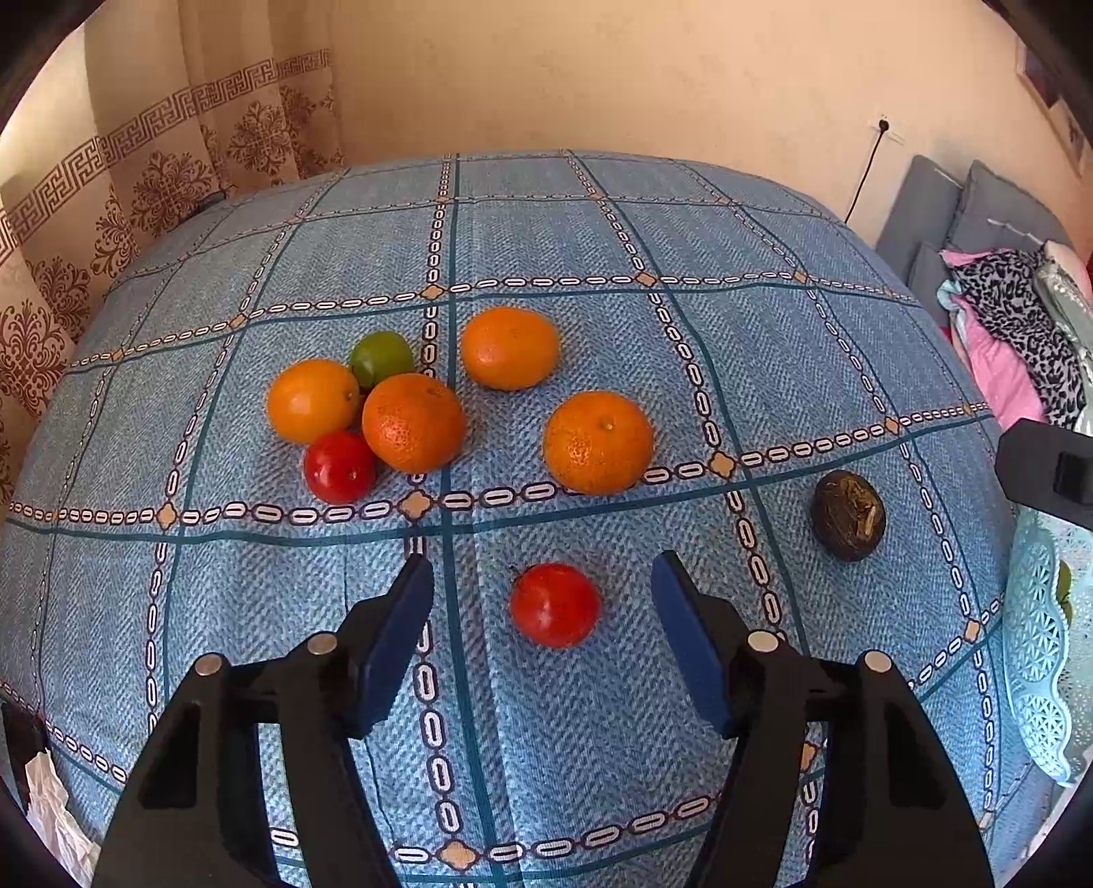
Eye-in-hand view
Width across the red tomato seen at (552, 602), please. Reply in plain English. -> The red tomato seen at (552, 602) measures 2.7 cm across.
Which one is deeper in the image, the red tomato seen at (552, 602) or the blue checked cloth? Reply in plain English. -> Between the blue checked cloth and the red tomato seen at (552, 602), the object deeper in the scene is the blue checked cloth.
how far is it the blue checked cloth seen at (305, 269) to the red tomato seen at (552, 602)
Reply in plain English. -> distance from the blue checked cloth seen at (305, 269) to the red tomato seen at (552, 602) is roughly 25.3 cm
